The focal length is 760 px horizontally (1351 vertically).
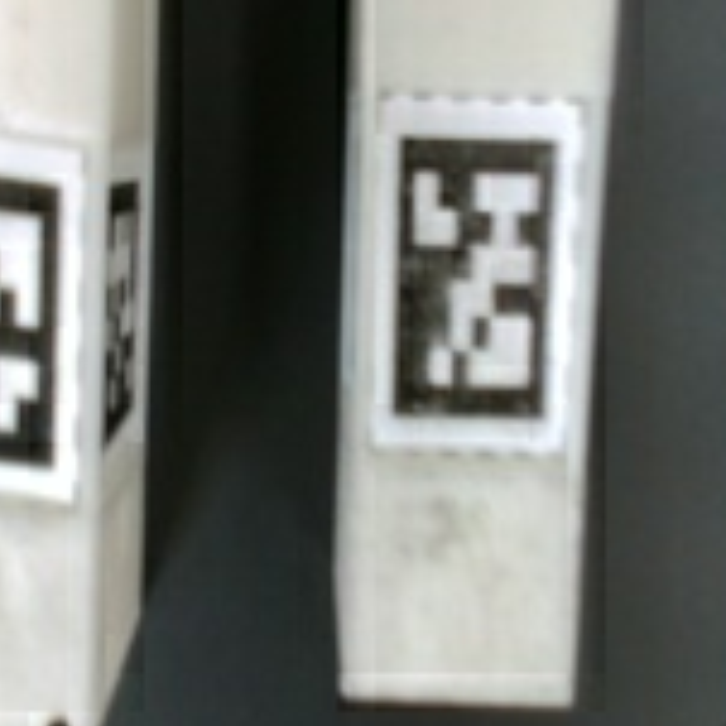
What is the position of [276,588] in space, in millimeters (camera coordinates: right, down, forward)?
(-15, 22, 128)

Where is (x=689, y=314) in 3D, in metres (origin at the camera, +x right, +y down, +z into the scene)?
(0.055, -0.004, 0.129)

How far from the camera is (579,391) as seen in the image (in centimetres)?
9.6

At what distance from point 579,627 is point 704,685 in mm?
24

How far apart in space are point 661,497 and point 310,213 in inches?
2.60

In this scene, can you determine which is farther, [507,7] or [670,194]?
[670,194]

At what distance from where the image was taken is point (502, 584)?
9.7cm

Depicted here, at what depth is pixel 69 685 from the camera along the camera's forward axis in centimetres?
9.5

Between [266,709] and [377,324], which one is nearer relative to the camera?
[377,324]

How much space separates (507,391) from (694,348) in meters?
0.052

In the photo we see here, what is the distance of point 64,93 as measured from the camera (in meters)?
0.086

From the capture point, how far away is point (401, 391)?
3.71 inches

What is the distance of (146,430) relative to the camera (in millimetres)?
123

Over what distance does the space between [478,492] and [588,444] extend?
0.041m

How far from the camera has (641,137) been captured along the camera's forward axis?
0.413ft

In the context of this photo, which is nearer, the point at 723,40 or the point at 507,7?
the point at 507,7

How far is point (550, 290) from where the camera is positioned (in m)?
0.094

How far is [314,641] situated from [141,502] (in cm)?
3.2

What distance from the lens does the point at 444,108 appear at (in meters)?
0.090

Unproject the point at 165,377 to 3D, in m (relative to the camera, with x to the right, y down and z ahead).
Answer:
(-0.032, 0.001, 0.123)

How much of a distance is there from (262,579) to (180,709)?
19mm
